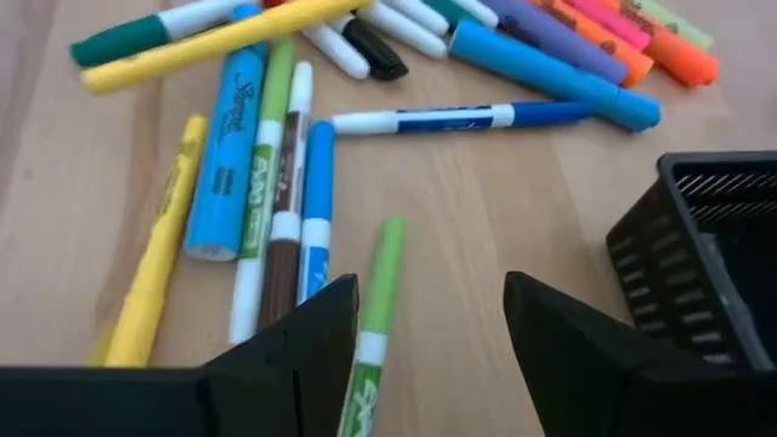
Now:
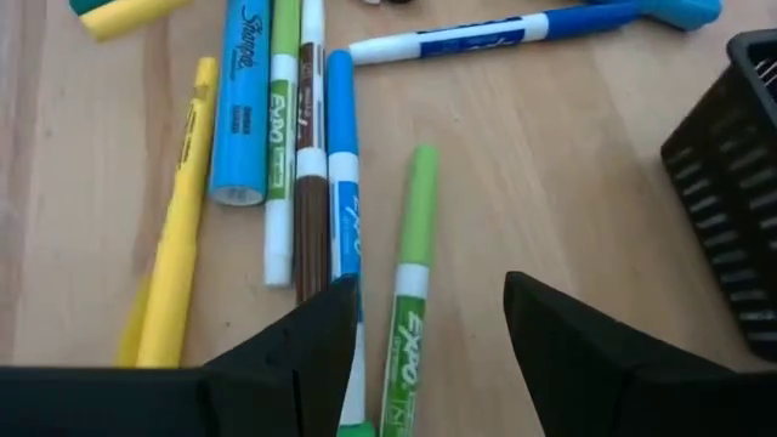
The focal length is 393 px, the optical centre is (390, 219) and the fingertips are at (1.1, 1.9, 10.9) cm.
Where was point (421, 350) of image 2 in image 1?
[374, 416]
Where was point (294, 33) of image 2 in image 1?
[282, 101]
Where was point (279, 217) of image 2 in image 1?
[250, 276]
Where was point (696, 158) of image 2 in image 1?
[635, 249]
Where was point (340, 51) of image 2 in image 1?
[324, 122]
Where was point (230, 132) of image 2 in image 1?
[211, 192]
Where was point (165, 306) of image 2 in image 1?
[127, 355]
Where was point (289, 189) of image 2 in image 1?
[262, 249]
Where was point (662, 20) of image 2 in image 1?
[612, 119]
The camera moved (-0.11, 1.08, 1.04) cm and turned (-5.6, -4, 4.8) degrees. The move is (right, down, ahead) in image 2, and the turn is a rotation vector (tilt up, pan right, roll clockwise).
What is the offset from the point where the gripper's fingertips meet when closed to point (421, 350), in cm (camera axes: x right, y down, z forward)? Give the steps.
In image 1: (374, 416)
Lens distortion: small
Corrected for the turn = (374, 416) rotated by (5.6, 4, -4.8) degrees = (416, 370)
Disparity in y = 370 - 350 = 20 px
Pixels from centre = 370 - 219 = 151 px
Depth = (focal length × move down - pixels from centre × move ahead) / disparity = (393 × 1.08 - 151 × 1.04) / 20 = (424.44 - 157.04) / 20 = 267.4 / 20 = 13.4 cm
Right of the camera = (x - centre x) × depth / focal length = (421 - 390) × 13.4 / 393 = 1.1 cm
Down from the camera = (y - centre y) × depth / focal length = (350 - 219) × 13.4 / 393 = 4.5 cm
From the fingertips = (right, down, depth) - fingertips = (1.1, 4.5, 13.4) - (1.1, 1.9, 10.9) = (0.0, 2.6, 2.5) cm
Between the fingers? no
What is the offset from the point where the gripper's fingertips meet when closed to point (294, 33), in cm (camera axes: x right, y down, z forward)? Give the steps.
In image 1: (282, 101)
Lens distortion: small
Corrected for the turn = (282, 101) rotated by (5.6, 4, -4.8) degrees = (297, 69)
Disparity in y = 69 - 33 = 36 px
Pixels from centre = 69 - 219 = -150 px
Depth = (focal length × move down - pixels from centre × move ahead) / disparity = (393 × 1.08 - (-150) × 1.04) / 36 = (424.44 - (-156)) / 36 = 580.44 / 36 = 16.1 cm
Right of the camera = (x - centre x) × depth / focal length = (294 - 390) × 16.1 / 393 = -3.9 cm
Down from the camera = (y - centre y) × depth / focal length = (33 - 219) × 16.1 / 393 = -7.6 cm
From the fingertips = (right, down, depth) - fingertips = (-3.9, -7.6, 16.1) - (1.1, 1.9, 10.9) = (-5.0, -9.5, 5.2) cm
Between the fingers? no
